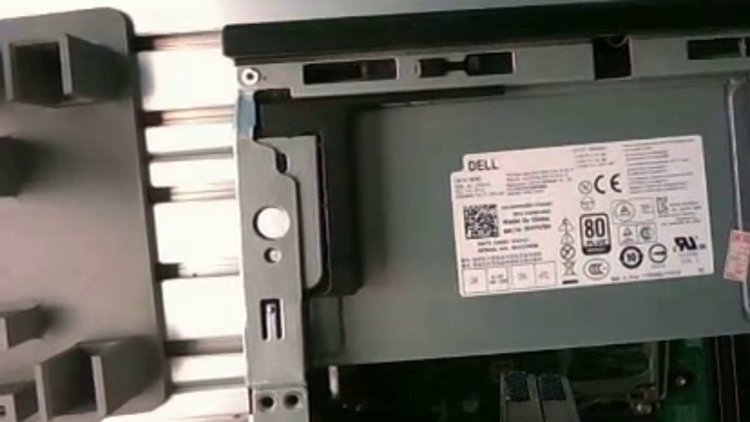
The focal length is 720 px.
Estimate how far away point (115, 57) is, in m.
0.366
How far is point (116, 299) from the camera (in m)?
0.362
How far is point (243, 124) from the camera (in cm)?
20.2
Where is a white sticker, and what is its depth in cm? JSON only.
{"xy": [593, 214], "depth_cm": 21.6}
